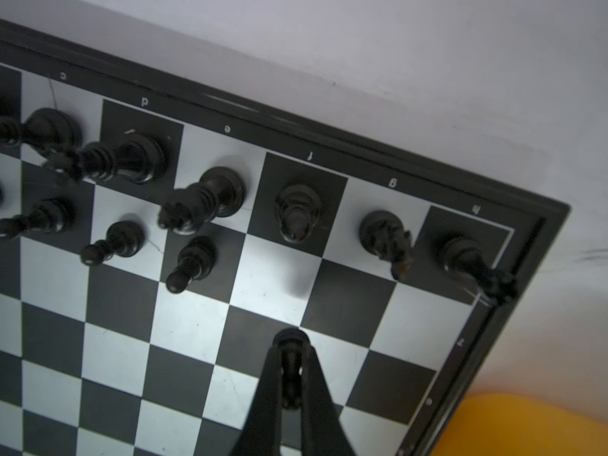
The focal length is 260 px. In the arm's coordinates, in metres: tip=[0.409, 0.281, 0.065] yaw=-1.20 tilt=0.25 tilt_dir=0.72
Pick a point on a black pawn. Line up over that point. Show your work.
Black pawn: pixel (291, 369)
Where the gripper would land: (291, 313)
Offset right in the image ~ 0.002 m
Offset up in the image ~ 0.003 m
Image right, in the arm's axes = (cos(yaw), sin(yaw)) = (cos(-1.20), sin(-1.20)) = (0.362, -0.932)
Image up, in the arm's axes = (-sin(yaw), cos(yaw)) = (0.932, 0.362)
Move = offset right * image right + offset up * image up = 0.002 * (0.362, -0.932) + 0.003 * (0.932, 0.362) = (0.004, -0.001) m
New position = tip + move = (0.409, 0.281) + (0.004, -0.001) = (0.413, 0.280) m
Length of the move = sqrt(0.004**2 + (-0.001)**2) = 0.004 m
Lined up before the move (within 0.02 m)? 0.004 < 0.02, so yes
